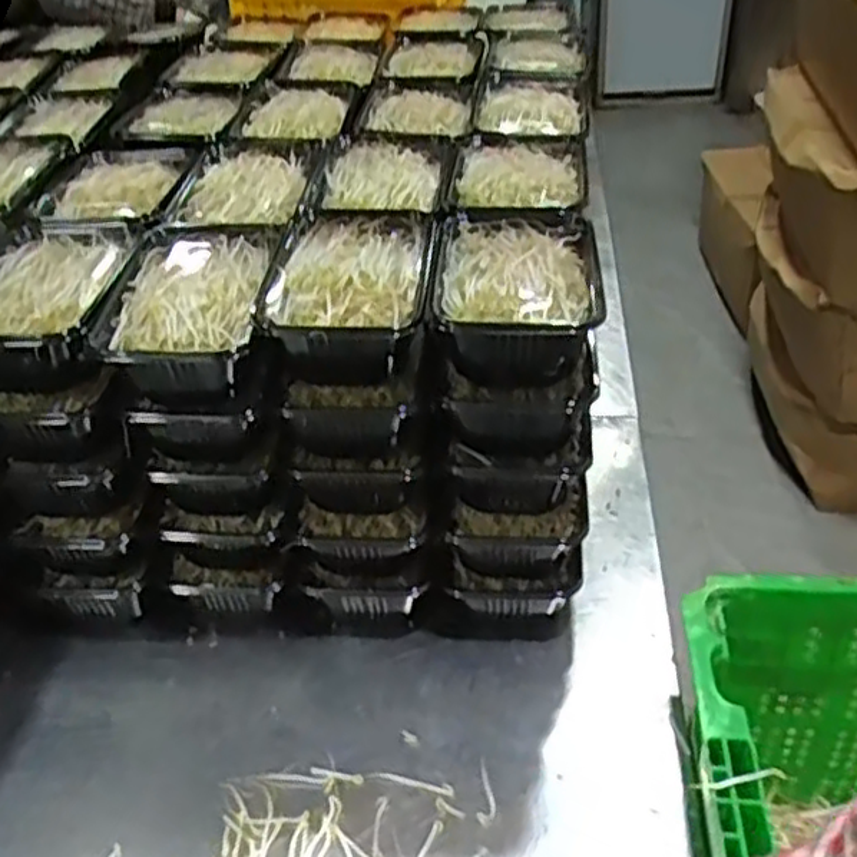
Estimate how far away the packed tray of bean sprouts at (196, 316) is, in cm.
70.8
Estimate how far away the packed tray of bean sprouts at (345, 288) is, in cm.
69.5
